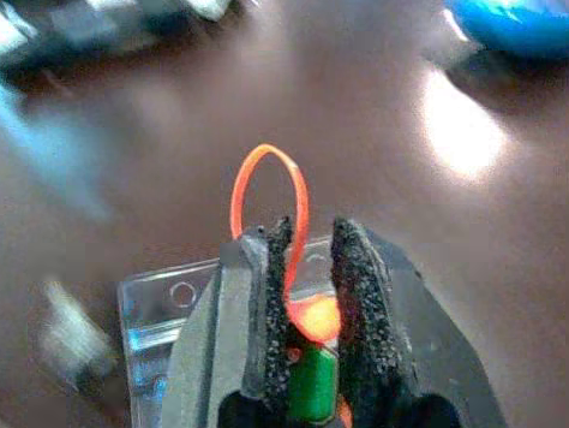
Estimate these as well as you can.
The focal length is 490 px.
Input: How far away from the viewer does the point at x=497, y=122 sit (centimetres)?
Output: 22.5 centimetres.
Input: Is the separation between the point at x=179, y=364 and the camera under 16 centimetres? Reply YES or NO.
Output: YES.
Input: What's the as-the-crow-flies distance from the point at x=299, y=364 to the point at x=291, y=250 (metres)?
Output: roughly 0.032 metres
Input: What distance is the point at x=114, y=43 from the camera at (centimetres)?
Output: I'd say 44.8 centimetres.
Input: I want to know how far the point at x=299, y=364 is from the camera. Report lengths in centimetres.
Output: I'd estimate 10.0 centimetres.
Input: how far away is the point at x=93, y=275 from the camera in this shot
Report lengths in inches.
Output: It's about 7.7 inches away.
